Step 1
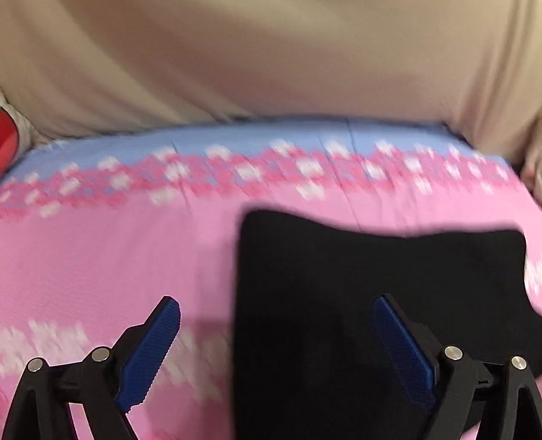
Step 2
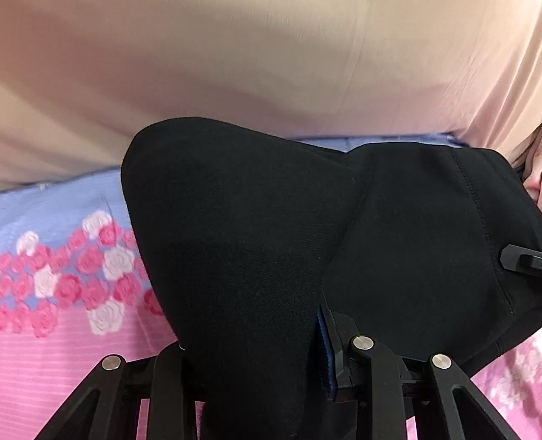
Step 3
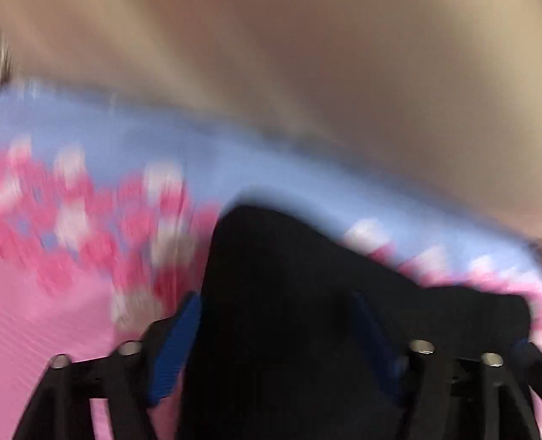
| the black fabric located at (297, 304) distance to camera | 0.150 meters |
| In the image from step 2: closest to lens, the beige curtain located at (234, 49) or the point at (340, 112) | the beige curtain located at (234, 49) |
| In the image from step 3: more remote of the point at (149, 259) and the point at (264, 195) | the point at (264, 195) |
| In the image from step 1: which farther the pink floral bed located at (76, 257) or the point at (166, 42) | the point at (166, 42) |
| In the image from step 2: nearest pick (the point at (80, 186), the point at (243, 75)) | the point at (243, 75) |
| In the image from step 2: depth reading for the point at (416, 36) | 0.178 meters |
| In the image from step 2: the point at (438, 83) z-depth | 0.235 meters |
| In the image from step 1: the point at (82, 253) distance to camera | 0.246 meters |
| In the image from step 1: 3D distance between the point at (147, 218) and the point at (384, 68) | 0.439 meters |
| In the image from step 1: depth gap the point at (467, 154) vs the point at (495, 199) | 0.107 meters |
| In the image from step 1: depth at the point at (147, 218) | 0.295 meters |
